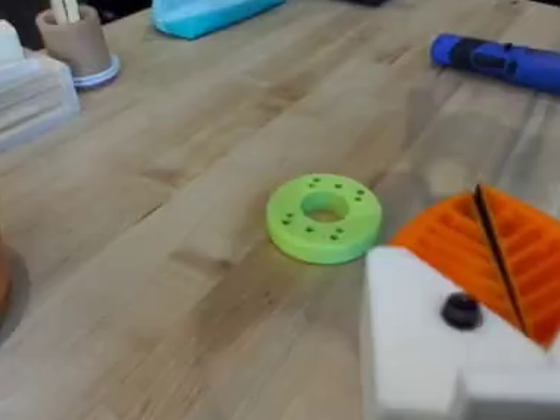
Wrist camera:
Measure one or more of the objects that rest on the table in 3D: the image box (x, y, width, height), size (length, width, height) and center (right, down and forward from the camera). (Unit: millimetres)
1. green plastic ring: [267, 174, 115, 90], [84, 78, 20], [34, 9, 412] mm

